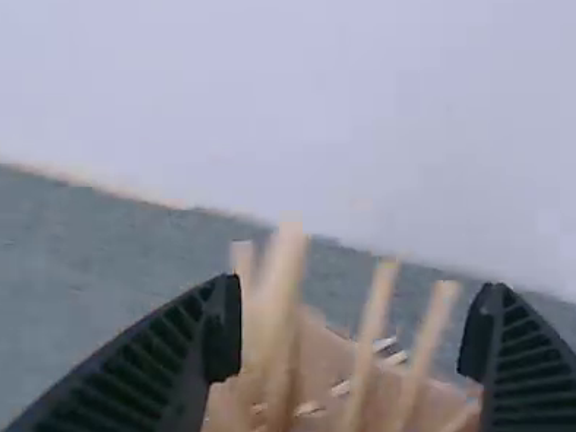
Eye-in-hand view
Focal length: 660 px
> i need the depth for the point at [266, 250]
43.8cm
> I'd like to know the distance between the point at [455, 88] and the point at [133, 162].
22.9cm
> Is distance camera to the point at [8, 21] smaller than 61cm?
Yes
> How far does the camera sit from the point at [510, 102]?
39.7cm
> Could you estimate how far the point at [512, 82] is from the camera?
38.8cm
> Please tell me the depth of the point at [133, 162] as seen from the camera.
47.2cm
